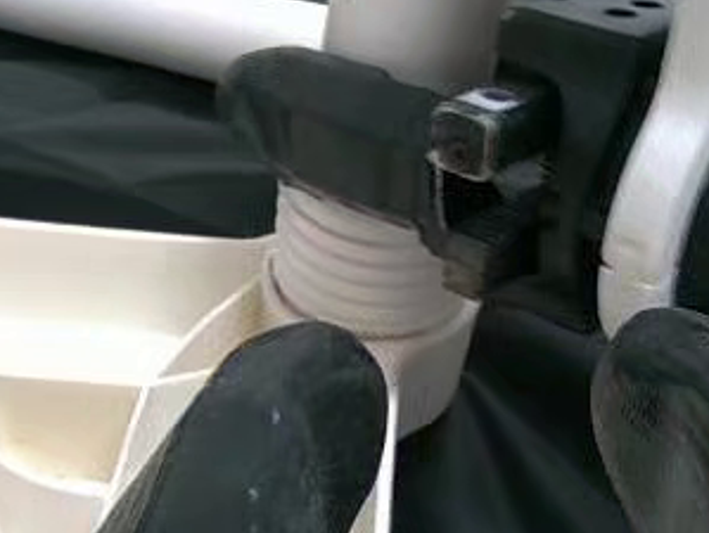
(1) Check whether the distance from the camera to the round corner socket at pixel [430, 375] exceeds 40 cm. (Y/N)
Solution: N.
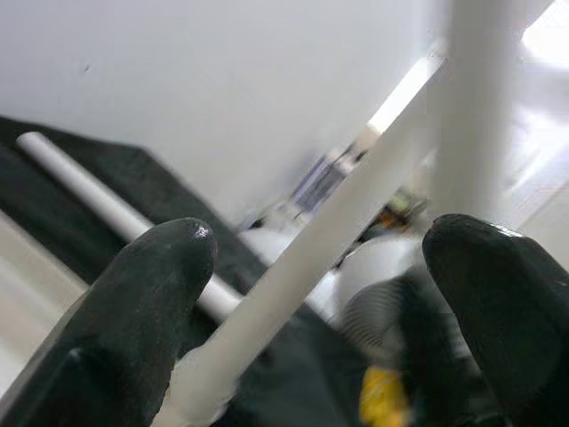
(2) Check whether the distance from the camera to the thin white rib at pixel [302, 267] exceeds 21 cm. (Y/N)
Solution: N.
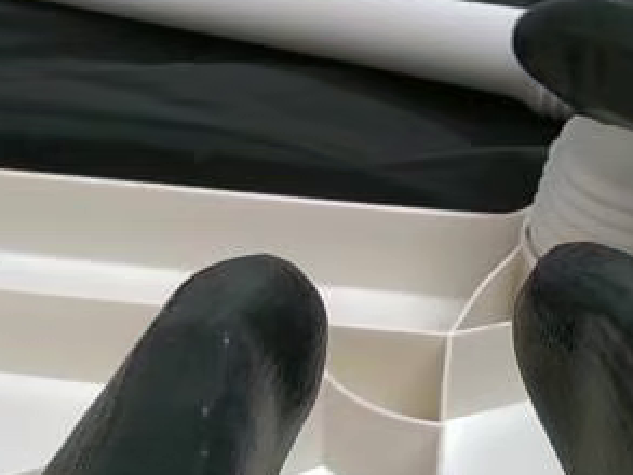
(3) Check whether the distance from the camera to pixel [195, 437] exceeds 10 cm. (Y/N)
Solution: N.
